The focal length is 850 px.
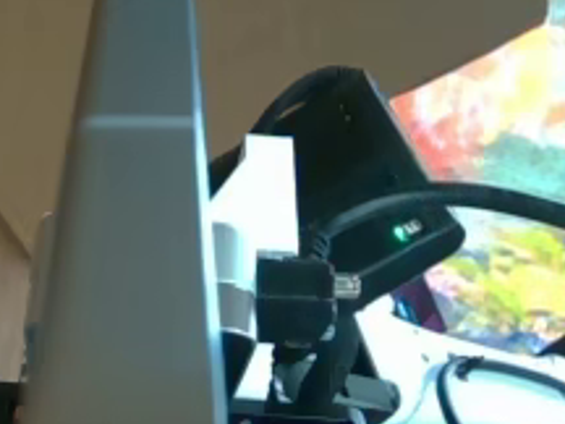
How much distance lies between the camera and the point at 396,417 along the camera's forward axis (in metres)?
0.365

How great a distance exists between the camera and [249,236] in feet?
0.543

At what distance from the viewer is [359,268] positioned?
0.856 feet

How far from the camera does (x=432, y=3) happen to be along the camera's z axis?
0.928m

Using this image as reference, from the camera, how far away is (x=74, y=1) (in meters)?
0.866

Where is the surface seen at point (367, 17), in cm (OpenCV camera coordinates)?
(8.6, -20.7, 92.5)

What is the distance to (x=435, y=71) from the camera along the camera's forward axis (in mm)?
970

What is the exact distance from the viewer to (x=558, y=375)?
1.483 ft

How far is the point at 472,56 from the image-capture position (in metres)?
0.964

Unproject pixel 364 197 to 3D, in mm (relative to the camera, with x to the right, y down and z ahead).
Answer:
(22, -4, 247)

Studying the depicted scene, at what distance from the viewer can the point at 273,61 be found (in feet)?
3.067

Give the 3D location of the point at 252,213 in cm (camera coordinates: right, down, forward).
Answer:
(-0.7, 0.0, 17.3)
